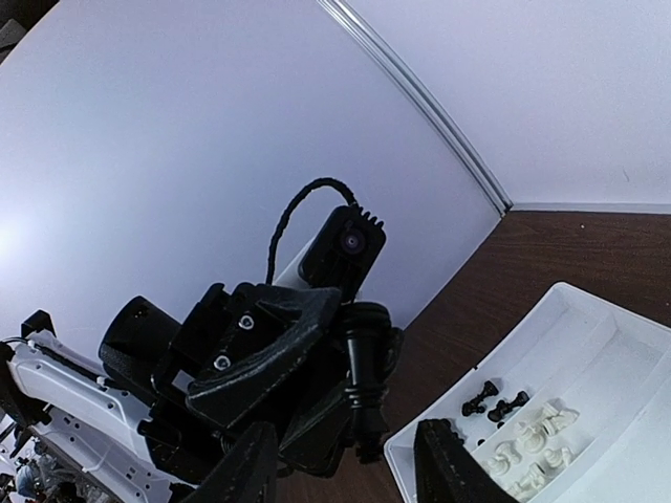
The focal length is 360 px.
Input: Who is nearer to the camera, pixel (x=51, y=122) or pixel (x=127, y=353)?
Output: pixel (x=127, y=353)
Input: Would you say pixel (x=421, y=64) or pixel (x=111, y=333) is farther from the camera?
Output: pixel (x=421, y=64)
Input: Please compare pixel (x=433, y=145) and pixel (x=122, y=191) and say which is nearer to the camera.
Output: pixel (x=122, y=191)
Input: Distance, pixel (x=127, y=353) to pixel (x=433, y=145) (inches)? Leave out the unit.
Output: 24.1
